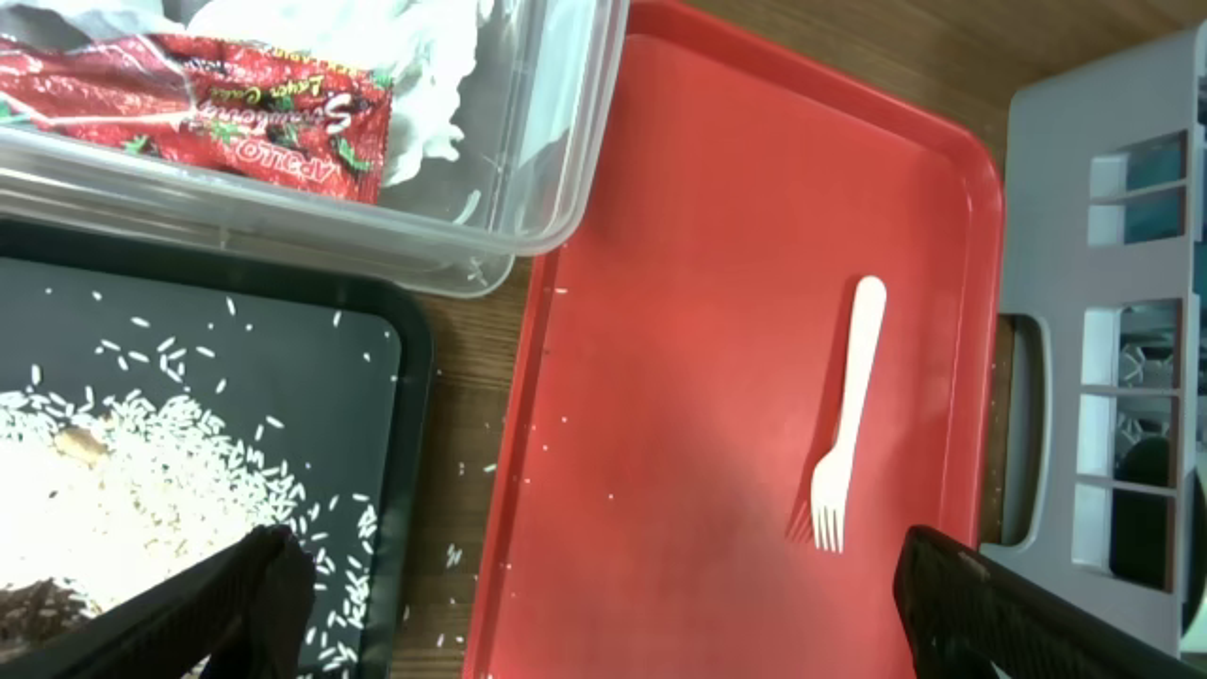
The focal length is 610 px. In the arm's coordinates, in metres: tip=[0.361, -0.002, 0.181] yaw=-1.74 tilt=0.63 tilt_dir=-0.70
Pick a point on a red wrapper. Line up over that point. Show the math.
Red wrapper: at (240, 110)
Spot straight below the gripper: (453, 446)
Offset right in the image ~ -0.083 m
Offset up in the image ~ 0.125 m
Image right, in the arm's axes = (cos(yaw), sin(yaw)) = (cos(-1.74), sin(-1.74)) = (-0.168, -0.986)
Image up, in the arm's axes = (-sin(yaw), cos(yaw)) = (0.986, -0.168)
Move = offset right * image right + offset up * image up = -0.083 * (-0.168, -0.986) + 0.125 * (0.986, -0.168) = (0.137, 0.061) m
Target = tip + move = (0.361, -0.002) + (0.137, 0.061) = (0.498, 0.059) m
Length of the move = sqrt(0.137**2 + 0.061**2) = 0.150 m
Lined up before moving (within 0.02 m)? 0.150 >= 0.02, so no
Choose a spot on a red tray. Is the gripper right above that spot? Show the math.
Red tray: at (785, 185)
Spot straight below the gripper: (453, 446)
Offset right in the image ~ 0.180 m
Offset up in the image ~ 0.142 m
Image right, in the arm's axes = (cos(yaw), sin(yaw)) = (cos(-1.74), sin(-1.74)) = (-0.168, -0.986)
Image up, in the arm's axes = (-sin(yaw), cos(yaw)) = (0.986, -0.168)
Move = offset right * image right + offset up * image up = 0.180 * (-0.168, -0.986) + 0.142 * (0.986, -0.168) = (0.110, -0.201) m
Target = tip + move = (0.361, -0.002) + (0.110, -0.201) = (0.471, -0.203) m
Length of the move = sqrt(0.110**2 + (-0.201)**2) = 0.229 m
Lined up (within 0.02 m)? 0.229 >= 0.02, so no
